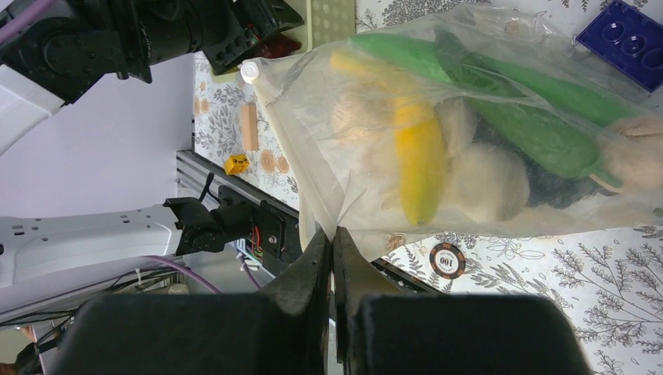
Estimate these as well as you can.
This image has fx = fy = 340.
> Do you think the spot at (489,44) or the spot at (446,276) is closer to the camera?
Measured from the camera, the closer of the spot at (489,44) and the spot at (446,276) is the spot at (489,44).
> Pick the farther one: the spot at (292,273) or the spot at (558,162).
Of the spot at (292,273) and the spot at (558,162), the one sitting further away is the spot at (558,162).
> As seen in the photo, which lies farther from the camera: the spot at (586,329) or the spot at (356,275)?
Seen from the camera, of the spot at (586,329) and the spot at (356,275) the further one is the spot at (586,329).
> What is the distance between the camera and the spot at (624,19)?
The depth of the spot at (624,19) is 9.1 inches.
> Tell me the distance between the spot at (489,44) and the spot at (446,276).
distance from the spot at (489,44) to the spot at (446,276) is roughly 9.1 inches
> How far from the spot at (624,19) is the spot at (558,162)?
Measured point to point, the spot at (558,162) and the spot at (624,19) are 4.2 inches apart.
